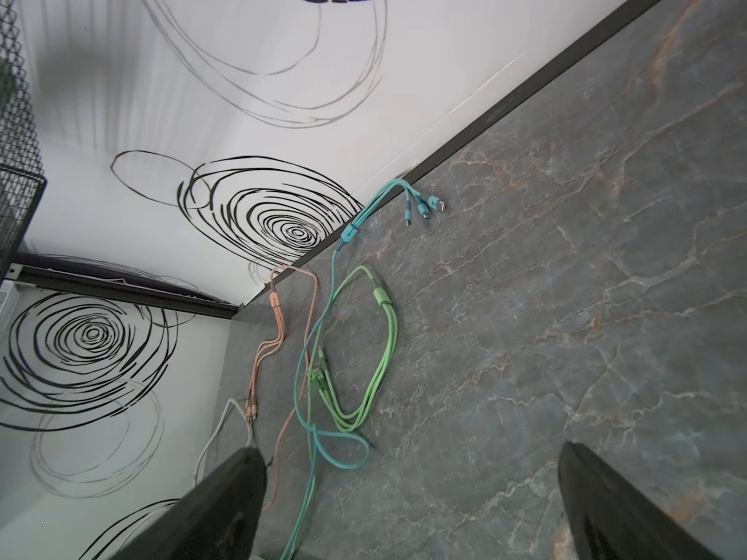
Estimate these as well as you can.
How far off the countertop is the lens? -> 20.7 centimeters
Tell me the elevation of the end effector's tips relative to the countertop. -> 13.5 centimeters
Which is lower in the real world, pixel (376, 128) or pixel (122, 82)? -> Pixel (376, 128)
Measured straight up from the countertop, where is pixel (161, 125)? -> 22.3 centimeters
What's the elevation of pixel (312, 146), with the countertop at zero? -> 8.5 centimeters
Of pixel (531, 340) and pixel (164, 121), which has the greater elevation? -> Pixel (164, 121)
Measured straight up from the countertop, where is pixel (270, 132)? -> 12.9 centimeters
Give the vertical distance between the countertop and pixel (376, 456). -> 0.0 centimeters
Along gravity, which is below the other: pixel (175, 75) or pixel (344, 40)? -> Pixel (344, 40)
